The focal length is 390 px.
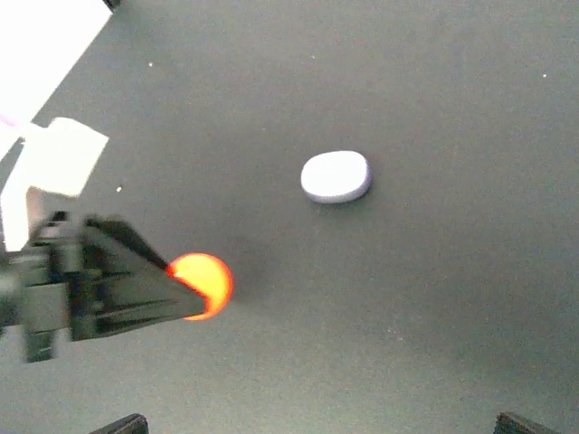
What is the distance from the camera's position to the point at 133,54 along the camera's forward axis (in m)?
0.637

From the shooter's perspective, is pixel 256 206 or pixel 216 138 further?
pixel 216 138

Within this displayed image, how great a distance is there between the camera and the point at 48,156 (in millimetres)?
213

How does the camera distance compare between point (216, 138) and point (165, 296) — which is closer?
point (165, 296)

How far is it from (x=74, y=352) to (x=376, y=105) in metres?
0.382

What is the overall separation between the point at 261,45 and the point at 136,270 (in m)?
0.384

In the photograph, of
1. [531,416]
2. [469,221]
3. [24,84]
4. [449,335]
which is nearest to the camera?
[531,416]

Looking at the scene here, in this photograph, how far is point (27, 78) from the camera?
0.707 metres

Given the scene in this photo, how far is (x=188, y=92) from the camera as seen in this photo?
527mm

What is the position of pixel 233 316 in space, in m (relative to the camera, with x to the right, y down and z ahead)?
(-0.047, 0.085, 0.338)

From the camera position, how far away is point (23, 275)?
20.1 cm

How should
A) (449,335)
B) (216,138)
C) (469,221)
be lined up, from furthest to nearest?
(216,138) → (469,221) → (449,335)

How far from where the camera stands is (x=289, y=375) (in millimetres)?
296

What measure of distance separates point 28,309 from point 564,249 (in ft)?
1.097

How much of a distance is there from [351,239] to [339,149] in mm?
100

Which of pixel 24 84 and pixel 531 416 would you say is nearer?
pixel 531 416

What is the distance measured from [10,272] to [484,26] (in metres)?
0.457

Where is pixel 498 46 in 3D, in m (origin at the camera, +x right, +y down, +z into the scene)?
(0.208, -0.170, 0.378)

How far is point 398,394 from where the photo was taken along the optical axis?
0.262m

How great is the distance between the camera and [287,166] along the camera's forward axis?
398 millimetres

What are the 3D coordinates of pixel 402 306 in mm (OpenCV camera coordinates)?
(85, 68, 289)

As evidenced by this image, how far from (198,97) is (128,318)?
34.4 cm

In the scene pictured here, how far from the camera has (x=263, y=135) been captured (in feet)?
1.421
